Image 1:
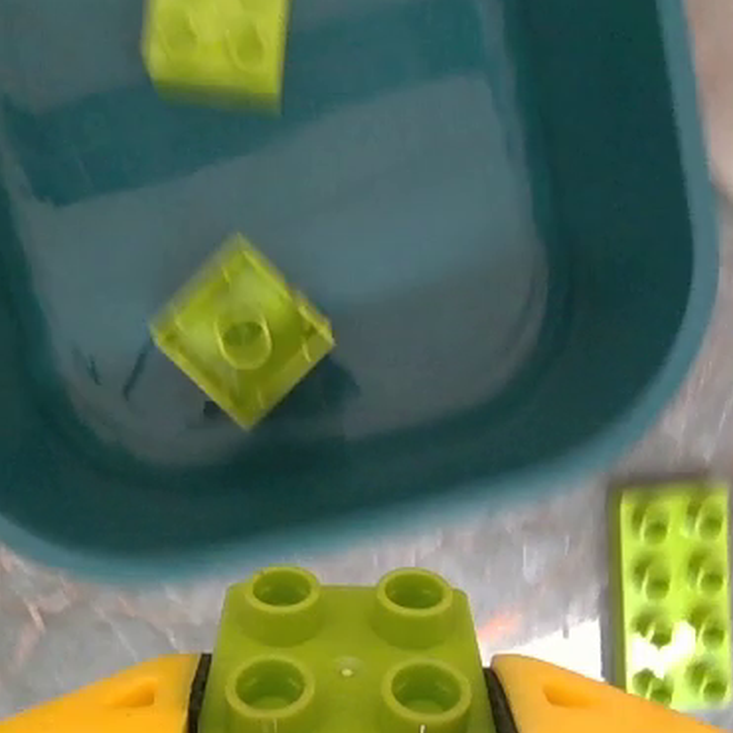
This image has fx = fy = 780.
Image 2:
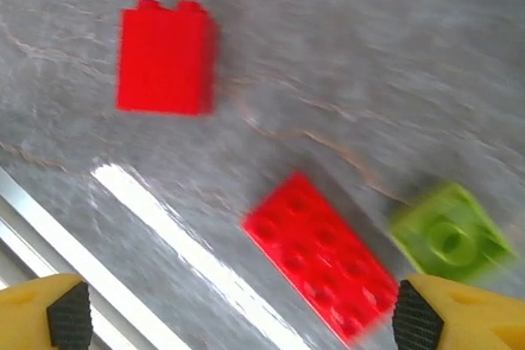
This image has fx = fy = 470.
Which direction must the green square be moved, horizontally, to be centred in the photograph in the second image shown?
left

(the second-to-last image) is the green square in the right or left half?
left

